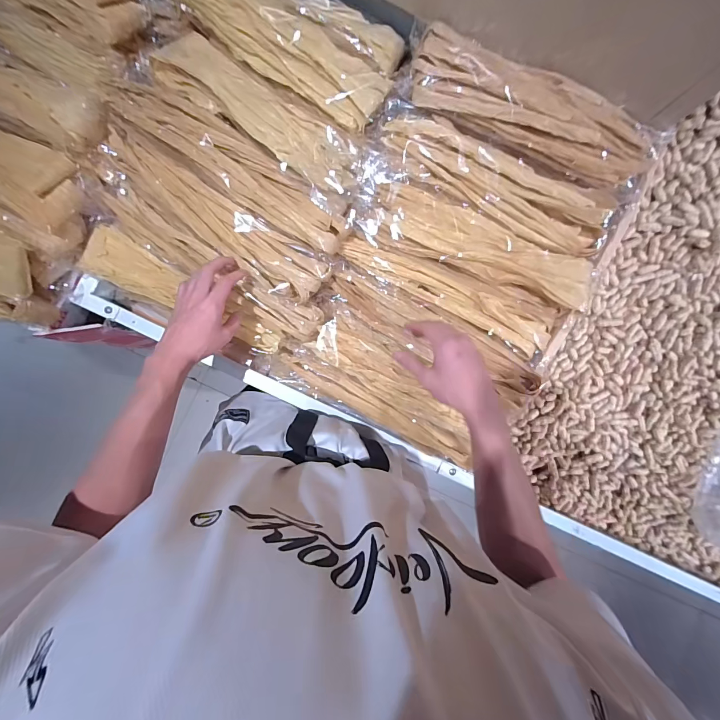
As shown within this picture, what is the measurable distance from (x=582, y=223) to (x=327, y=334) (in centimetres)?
41.2

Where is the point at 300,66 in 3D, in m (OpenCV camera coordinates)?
(-0.084, -0.416, 0.497)

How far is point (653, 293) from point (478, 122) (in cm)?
44.5

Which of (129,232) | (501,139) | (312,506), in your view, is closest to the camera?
(312,506)

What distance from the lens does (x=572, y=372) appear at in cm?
66.0

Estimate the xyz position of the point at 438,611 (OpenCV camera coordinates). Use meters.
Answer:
(0.047, 0.151, 0.211)

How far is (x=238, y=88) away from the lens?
490 mm

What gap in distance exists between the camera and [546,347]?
1.804 feet

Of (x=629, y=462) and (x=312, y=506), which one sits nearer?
(x=312, y=506)

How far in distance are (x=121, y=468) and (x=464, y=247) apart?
0.514 metres

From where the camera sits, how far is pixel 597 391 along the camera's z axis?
674 millimetres

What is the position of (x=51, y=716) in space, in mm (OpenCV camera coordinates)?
(-117, 135, 133)

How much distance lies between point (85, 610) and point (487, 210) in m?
0.586

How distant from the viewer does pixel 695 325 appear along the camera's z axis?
641 millimetres

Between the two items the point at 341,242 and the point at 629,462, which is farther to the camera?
the point at 629,462

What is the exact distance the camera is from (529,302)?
1.747 ft

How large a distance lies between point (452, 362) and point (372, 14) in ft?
1.801

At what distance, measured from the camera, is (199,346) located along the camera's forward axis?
0.461 meters

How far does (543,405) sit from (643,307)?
248 mm

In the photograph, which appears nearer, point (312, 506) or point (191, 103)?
point (312, 506)

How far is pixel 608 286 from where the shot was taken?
0.635 m

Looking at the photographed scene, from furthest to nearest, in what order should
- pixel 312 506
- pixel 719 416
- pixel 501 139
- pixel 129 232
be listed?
pixel 719 416 → pixel 129 232 → pixel 501 139 → pixel 312 506

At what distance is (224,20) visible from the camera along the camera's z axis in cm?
50.0
